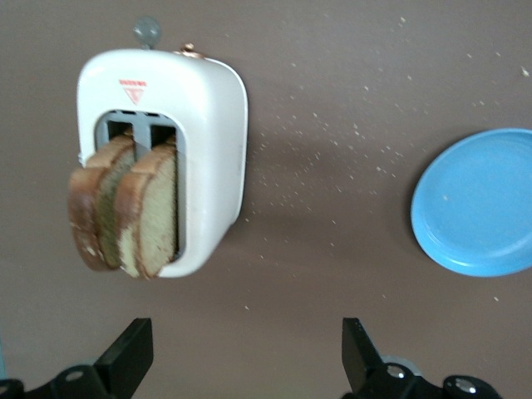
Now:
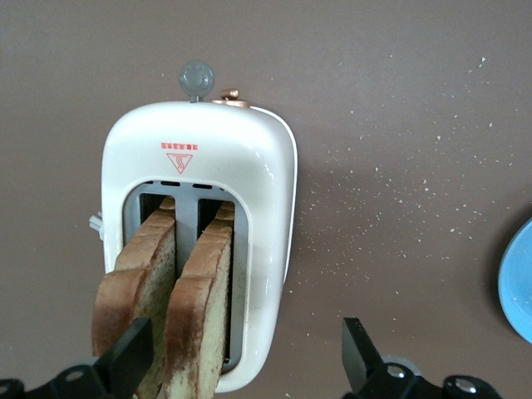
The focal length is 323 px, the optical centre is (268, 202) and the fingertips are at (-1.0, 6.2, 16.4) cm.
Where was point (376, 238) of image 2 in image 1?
[315, 175]
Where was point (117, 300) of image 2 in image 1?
[84, 183]
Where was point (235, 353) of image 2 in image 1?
[182, 246]
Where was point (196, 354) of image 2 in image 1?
[136, 219]
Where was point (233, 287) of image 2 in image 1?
[179, 194]
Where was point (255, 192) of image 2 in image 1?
[190, 119]
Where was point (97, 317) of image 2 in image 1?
[71, 195]
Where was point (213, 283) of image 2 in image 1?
[152, 177]
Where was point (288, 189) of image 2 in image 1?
[224, 122]
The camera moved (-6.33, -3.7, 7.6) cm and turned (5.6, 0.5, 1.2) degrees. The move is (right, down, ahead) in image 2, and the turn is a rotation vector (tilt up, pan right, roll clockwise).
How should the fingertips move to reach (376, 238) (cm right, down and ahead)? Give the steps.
Same point in image 1: (315, 175)
Lens distortion: small
Corrected for the turn = (315, 175) rotated by (-5.6, -0.5, -1.2) degrees = (312, 206)
Disparity in x = 312 - 376 = -64 px
Pixels from centre = 312 - 268 = 44 px
Depth = (focal length * move right - pixels from centre * move ahead) / disparity = (323 * (-6.33) - 44 * 7.6) / (-64) = (-2044.59 - 334.4) / (-64) = -2378.99 / (-64) = 37.2 cm
Right of the camera = (x - centre x) * depth / focal length = (376 - 268) * 37.2 / 323 = 12.4 cm
Down from the camera = (y - centre y) * depth / focal length = (238 - 202) * 37.2 / 323 = 4.1 cm
Offset = (right, down, depth) - fingertips = (12.4, 4.1, 37.2) - (-1.0, 6.2, 16.4) = (13.4, -2.1, 20.8) cm
Is that point where the fingertips would close? no
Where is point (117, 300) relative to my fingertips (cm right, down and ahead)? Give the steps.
Same point in image 1: (84, 183)
Lens distortion: small
Corrected for the turn = (84, 183) rotated by (-5.6, -0.5, -1.2) degrees = (80, 218)
Disparity in y = 218 - 300 = -82 px
Pixels from centre = 218 - 202 = 16 px
Depth = (focal length * move down - pixels from centre * move ahead) / disparity = (323 * (-3.7) - 16 * 7.6) / (-82) = (-1195.1 - 121.6) / (-82) = -1316.7 / (-82) = 16.1 cm
Right of the camera = (x - centre x) * depth / focal length = (117 - 268) * 16.1 / 323 = -7.5 cm
Down from the camera = (y - centre y) * depth / focal length = (300 - 202) * 16.1 / 323 = 4.9 cm
Offset = (right, down, depth) - fingertips = (-7.5, 4.9, 16.1) - (-1.0, 6.2, 16.4) = (-6.5, -1.3, -0.3) cm
Is that point where the fingertips would close? no
